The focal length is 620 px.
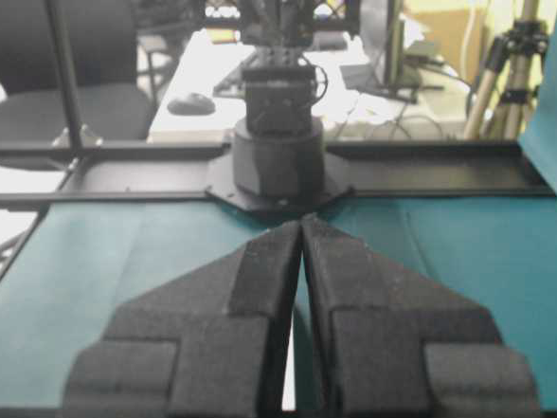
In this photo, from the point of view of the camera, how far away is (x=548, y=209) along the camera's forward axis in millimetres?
802

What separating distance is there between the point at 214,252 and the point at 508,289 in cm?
32.2

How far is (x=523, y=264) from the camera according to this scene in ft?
2.259

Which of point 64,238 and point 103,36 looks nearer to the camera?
point 64,238

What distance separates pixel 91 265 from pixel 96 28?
55.10 inches

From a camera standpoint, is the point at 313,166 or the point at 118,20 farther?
the point at 118,20

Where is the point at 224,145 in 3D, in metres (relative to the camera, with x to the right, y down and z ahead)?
(-0.082, -0.097, 0.948)

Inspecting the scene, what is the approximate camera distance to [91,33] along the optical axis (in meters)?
1.887

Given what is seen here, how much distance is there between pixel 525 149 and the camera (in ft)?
2.975

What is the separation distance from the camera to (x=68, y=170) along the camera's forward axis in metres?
0.899

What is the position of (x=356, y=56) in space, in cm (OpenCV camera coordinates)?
(18.0, -35.2, 142.9)

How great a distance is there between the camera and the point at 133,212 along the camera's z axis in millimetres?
782

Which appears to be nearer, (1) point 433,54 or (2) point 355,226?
(2) point 355,226

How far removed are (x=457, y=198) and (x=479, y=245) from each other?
4.60 inches

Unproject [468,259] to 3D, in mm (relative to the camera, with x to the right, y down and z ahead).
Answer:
(215, 57, 697)

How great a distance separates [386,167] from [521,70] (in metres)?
0.318

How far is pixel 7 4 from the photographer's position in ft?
5.904

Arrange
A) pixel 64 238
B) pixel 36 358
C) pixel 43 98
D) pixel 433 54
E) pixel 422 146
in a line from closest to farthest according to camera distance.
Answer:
pixel 36 358
pixel 64 238
pixel 422 146
pixel 433 54
pixel 43 98

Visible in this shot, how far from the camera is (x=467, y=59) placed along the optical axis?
170.6cm

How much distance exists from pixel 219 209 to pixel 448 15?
117.0 cm

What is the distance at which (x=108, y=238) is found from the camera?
0.729 meters

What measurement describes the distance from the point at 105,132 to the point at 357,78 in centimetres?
70.6

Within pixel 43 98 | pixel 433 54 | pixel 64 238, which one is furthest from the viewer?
pixel 43 98
